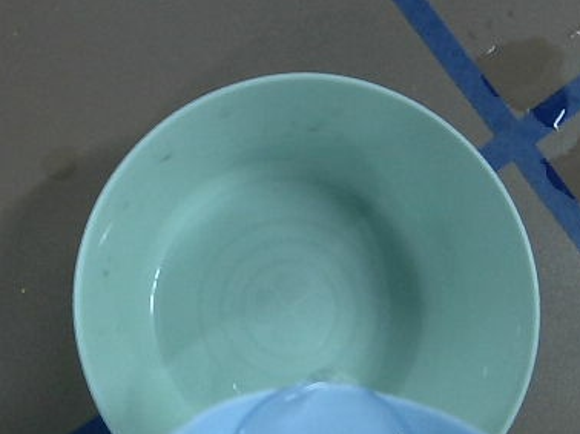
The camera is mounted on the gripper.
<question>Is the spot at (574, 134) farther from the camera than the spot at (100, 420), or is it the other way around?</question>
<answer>the spot at (574, 134)</answer>
